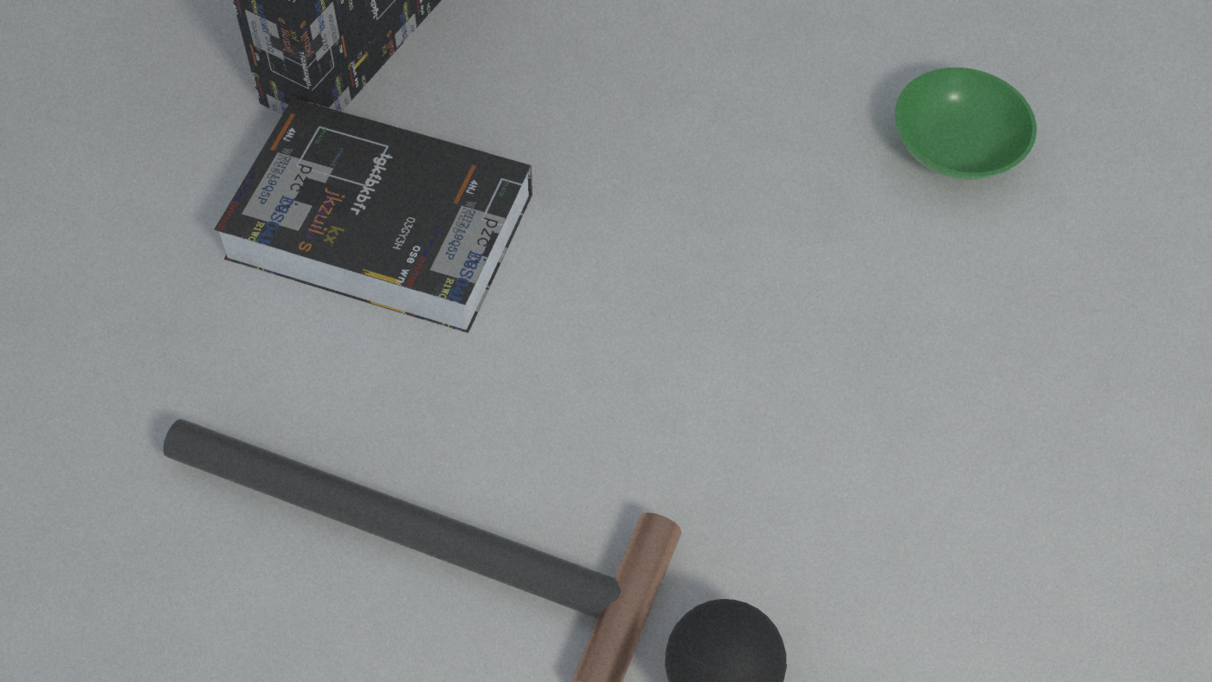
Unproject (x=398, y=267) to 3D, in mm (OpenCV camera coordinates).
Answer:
(-132, -47, 963)

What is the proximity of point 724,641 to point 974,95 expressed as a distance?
0.479 meters

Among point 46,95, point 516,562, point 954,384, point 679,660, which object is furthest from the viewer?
point 46,95

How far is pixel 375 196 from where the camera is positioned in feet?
3.256

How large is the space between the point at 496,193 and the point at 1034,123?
1.236ft

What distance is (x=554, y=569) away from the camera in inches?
34.01

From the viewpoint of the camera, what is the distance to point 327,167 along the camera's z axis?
3.296 ft

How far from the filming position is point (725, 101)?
3.566 feet

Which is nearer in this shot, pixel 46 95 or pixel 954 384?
pixel 954 384

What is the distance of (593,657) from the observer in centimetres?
83.7

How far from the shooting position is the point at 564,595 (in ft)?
2.825

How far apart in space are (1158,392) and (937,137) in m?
0.237

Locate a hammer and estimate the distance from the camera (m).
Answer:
[459, 542], 0.872 m

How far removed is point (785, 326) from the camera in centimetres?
98.5

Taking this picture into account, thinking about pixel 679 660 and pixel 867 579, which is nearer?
pixel 679 660

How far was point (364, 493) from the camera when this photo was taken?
0.888 meters

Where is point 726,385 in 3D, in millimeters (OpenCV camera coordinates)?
(77, 28, 961)

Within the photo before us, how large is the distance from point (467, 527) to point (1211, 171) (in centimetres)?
58.4
